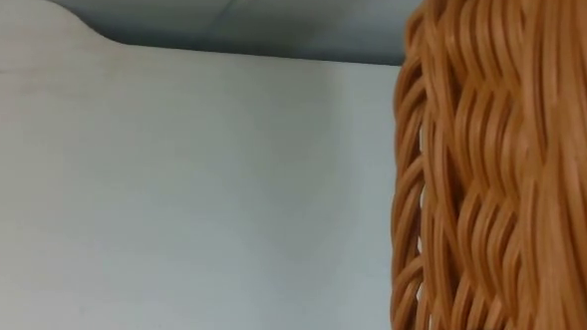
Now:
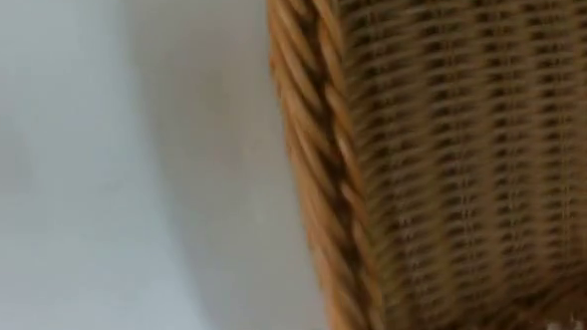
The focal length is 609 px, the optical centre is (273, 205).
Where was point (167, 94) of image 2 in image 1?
[78, 292]
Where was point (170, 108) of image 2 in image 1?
[78, 299]
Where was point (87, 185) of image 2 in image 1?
out of view
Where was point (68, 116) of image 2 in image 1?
[27, 298]
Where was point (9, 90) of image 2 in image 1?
[3, 283]
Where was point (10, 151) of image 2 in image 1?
out of view
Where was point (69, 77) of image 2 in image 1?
[32, 280]
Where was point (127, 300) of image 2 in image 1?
out of view
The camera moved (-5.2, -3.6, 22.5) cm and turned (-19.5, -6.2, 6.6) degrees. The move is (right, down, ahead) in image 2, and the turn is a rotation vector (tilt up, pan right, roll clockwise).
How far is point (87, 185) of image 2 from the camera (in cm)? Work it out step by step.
In image 1: out of view, so can't triangulate
Estimated depth ≈ 19.1 cm
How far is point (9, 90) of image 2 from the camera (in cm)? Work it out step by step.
In image 1: (3, 283)
Lens distortion: small
Corrected for the turn = (3, 283) rotated by (19.5, 6.2, -6.6) degrees = (76, 101)
Parallax in x = 76 - 9 = 67 px
Pixels from centre = 76 - 273 = -197 px
Depth = (focal length * move right - pixels from centre * move ahead) / parallax = (609 * (-5.2) - (-197) * 22.5) / 67 = (-3166.8 - (-4432.5)) / 67 = 1265.7 / 67 = 18.9 cm
